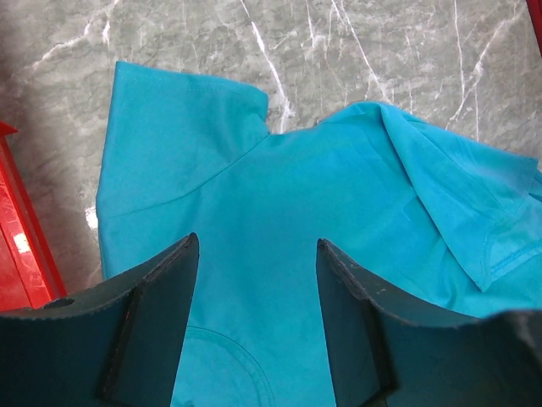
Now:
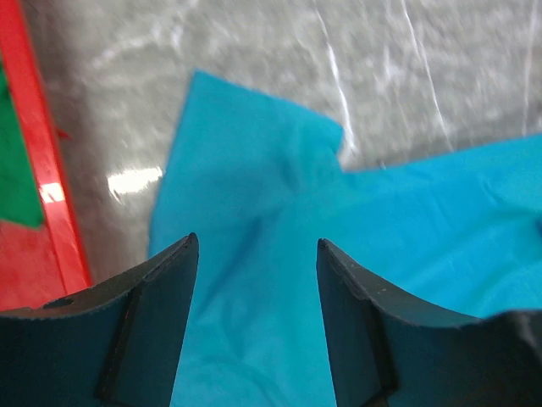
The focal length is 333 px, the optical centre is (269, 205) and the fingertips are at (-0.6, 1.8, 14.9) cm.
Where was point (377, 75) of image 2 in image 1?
[303, 43]
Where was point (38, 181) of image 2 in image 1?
out of view
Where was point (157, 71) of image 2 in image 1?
[91, 65]
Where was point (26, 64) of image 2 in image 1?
out of view
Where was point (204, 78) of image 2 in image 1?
[127, 67]
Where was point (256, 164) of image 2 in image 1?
[189, 139]
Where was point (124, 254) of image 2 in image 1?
[82, 233]
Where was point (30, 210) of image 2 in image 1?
out of view
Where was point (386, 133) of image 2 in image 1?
[319, 94]
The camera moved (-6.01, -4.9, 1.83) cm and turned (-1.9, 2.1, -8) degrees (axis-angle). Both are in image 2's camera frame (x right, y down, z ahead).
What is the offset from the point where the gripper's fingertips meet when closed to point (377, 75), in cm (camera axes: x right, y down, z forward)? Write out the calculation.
In image 1: (303, 43)
Lens distortion: small
Corrected for the turn = (303, 43) rotated by (1.9, -2.1, 8) degrees = (314, 35)
Parallax in x = 314 - 377 = -63 px
Pixels from centre = 314 - 269 = 45 px
Depth = (focal length * move right - pixels from centre * move ahead) / parallax = (333 * (-6.01) - 45 * 1.83) / (-63) = (-2001.33 - 82.35) / (-63) = -2083.68 / (-63) = 33.1 cm
Right of the camera ≈ 10.8 cm
Down from the camera ≈ -13.0 cm
From the fingertips = (right, down, depth) - fingertips = (10.8, -13.0, 33.1) - (-0.6, 1.8, 14.9) = (11.4, -14.8, 18.2) cm
Between the fingers? no
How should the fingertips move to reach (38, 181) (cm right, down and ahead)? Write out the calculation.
In image 1: out of view, so can't triangulate
Depth by eye ≈ 18.1 cm
Right of the camera ≈ -12.8 cm
Down from the camera ≈ -1.3 cm
From the fingertips = (right, down, depth) - fingertips = (-12.8, -1.3, 18.1) - (-0.6, 1.8, 14.9) = (-12.2, -3.1, 3.2) cm
Between the fingers? no
